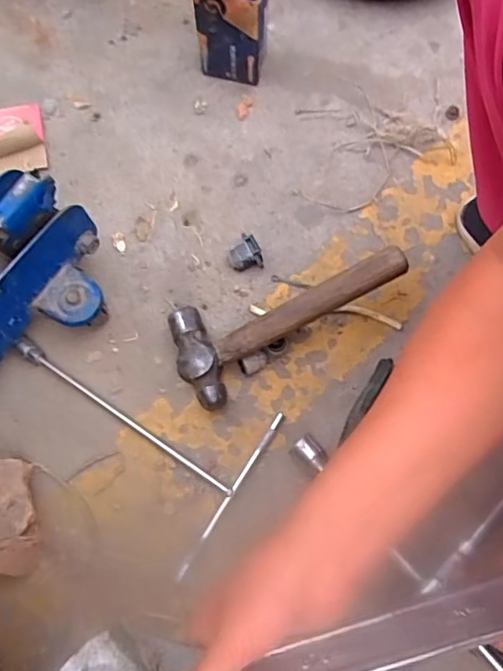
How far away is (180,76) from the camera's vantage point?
69.7 cm

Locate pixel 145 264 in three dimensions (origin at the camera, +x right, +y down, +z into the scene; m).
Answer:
(-0.119, -0.085, 0.627)

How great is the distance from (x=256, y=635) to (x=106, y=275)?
0.420 metres

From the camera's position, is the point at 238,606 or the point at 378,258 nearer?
the point at 238,606

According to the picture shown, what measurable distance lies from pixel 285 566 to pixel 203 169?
48.1cm

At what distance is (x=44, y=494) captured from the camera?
1.787 ft

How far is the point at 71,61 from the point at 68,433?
0.485m

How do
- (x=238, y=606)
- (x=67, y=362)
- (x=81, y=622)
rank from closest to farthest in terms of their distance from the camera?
(x=238, y=606) → (x=81, y=622) → (x=67, y=362)

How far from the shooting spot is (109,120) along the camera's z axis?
681 millimetres

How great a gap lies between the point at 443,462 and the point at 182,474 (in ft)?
0.967

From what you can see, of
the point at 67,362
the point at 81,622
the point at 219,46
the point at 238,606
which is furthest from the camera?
the point at 219,46

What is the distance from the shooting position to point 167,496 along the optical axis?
54.9 centimetres

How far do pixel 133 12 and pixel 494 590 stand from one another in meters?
0.783

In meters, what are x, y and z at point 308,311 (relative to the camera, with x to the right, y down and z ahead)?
(0.058, -0.026, 0.542)

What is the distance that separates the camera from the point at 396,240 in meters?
0.628

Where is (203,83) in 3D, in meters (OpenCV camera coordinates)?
(-0.061, -0.333, 0.698)

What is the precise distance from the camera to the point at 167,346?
60.0cm

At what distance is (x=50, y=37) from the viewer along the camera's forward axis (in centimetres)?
71.9

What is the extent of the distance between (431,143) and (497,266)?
1.262 feet

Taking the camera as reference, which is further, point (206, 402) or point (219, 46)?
point (219, 46)

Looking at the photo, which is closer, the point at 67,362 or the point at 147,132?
the point at 67,362

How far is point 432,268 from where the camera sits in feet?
2.022

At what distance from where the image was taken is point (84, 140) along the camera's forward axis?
0.677 metres
